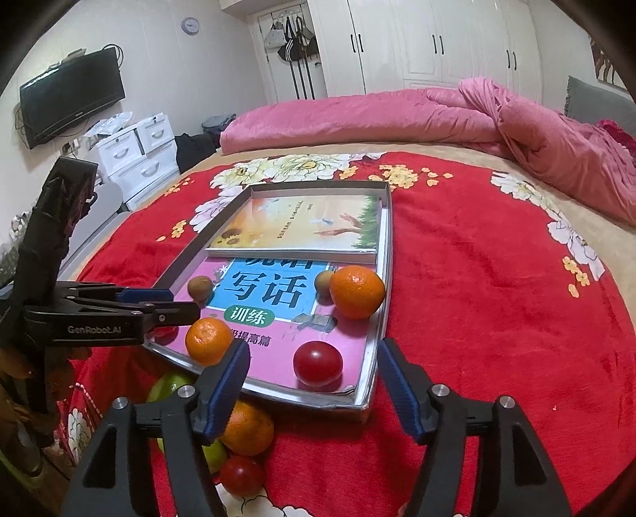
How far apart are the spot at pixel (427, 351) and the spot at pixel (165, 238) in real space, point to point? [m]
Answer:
~0.397 m
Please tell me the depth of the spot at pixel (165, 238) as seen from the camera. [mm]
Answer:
~344 mm
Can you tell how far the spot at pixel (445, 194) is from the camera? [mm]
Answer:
~302 mm
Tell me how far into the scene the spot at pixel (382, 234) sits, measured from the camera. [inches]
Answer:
~10.2 in
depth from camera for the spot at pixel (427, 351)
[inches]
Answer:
~6.3 in
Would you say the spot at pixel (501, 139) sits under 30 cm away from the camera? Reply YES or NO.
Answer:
NO
